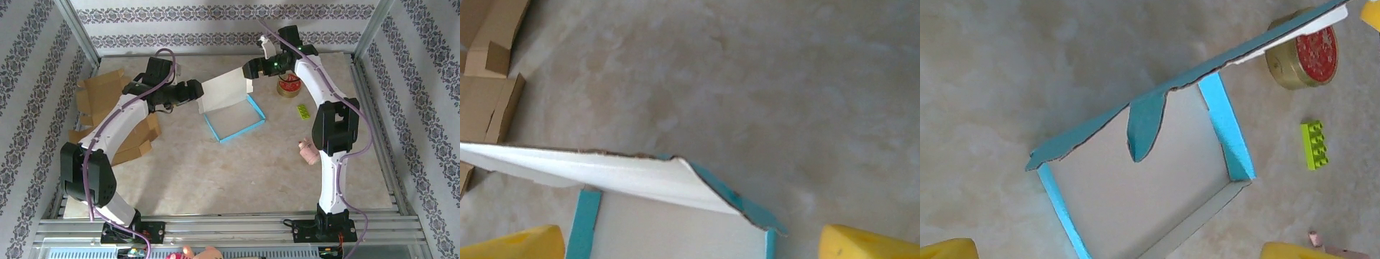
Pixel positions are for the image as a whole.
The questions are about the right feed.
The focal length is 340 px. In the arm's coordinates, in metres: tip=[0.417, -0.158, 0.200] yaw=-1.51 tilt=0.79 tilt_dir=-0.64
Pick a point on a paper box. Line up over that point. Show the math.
Paper box: at (1143, 200)
Where the gripper would land: (978, 204)
Error right in the image ≈ 0.145 m
Error up in the image ≈ -0.002 m
Image right, in the arm's axes = (cos(yaw), sin(yaw)) = (cos(-1.51), sin(-1.51)) = (0.061, -0.998)
Image up, in the arm's axes = (-sin(yaw), cos(yaw)) = (0.998, 0.061)
Move = error right × image right + error up × image up = 0.145 × (0.061, -0.998) + (-0.002) × (0.998, 0.061) = (0.007, -0.145) m
Target = tip + move = (0.417, -0.158) + (0.007, -0.145) = (0.424, -0.303) m
Distance to move = √(0.007² + (-0.145)²) = 0.145 m
Lined up before the move (within 0.02 m)? 0.145 ≥ 0.02, so no
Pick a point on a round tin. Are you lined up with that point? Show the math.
Round tin: at (1304, 56)
Where the gripper would land: (978, 204)
Error right in the image ≈ 0.349 m
Error up in the image ≈ 0.163 m
Image right, in the arm's axes = (cos(yaw), sin(yaw)) = (cos(-1.51), sin(-1.51)) = (0.061, -0.998)
Image up, in the arm's axes = (-sin(yaw), cos(yaw)) = (0.998, 0.061)
Move = error right × image right + error up × image up = 0.349 × (0.061, -0.998) + 0.163 × (0.998, 0.061) = (0.184, -0.338) m
Target = tip + move = (0.417, -0.158) + (0.184, -0.338) = (0.601, -0.496) m
Distance to move = √(0.184² + (-0.338)²) = 0.385 m
Lined up (within 0.02 m)? 0.385 ≥ 0.02, so no
